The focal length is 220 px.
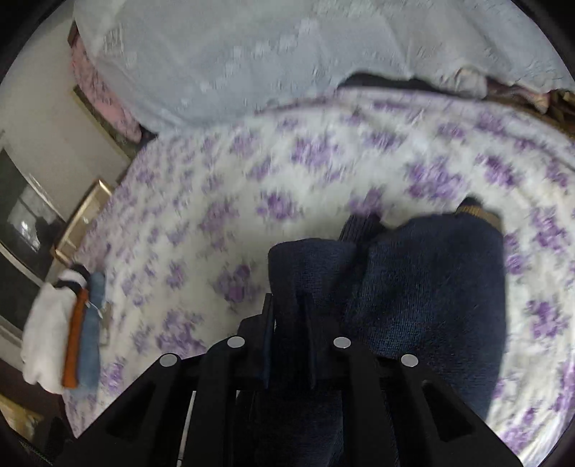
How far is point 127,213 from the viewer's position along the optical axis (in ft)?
1.684

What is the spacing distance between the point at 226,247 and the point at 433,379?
0.773 feet

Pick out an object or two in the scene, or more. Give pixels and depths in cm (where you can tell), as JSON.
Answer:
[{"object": "pale sheet", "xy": [252, 54]}, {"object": "blanket", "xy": [288, 187], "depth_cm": 26.8}, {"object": "garment", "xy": [427, 284], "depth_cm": 10.7}]

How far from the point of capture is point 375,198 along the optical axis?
8.76 inches

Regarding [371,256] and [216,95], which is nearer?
[371,256]

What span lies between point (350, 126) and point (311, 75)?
213mm

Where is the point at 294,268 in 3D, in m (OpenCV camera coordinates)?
(0.003, 0.014, 0.125)

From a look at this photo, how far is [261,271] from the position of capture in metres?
0.223

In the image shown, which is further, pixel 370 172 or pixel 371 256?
pixel 370 172

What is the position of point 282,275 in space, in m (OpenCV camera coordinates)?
(-0.004, 0.018, 0.126)

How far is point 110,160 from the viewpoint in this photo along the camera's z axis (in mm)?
1076

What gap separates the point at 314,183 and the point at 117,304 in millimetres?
379

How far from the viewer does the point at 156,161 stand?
641 mm

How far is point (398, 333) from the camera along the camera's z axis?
0.333 feet

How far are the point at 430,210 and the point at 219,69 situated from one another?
0.563 meters

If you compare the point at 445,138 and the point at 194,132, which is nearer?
the point at 445,138

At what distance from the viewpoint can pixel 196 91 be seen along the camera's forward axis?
490mm

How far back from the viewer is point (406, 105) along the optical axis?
0.239 meters
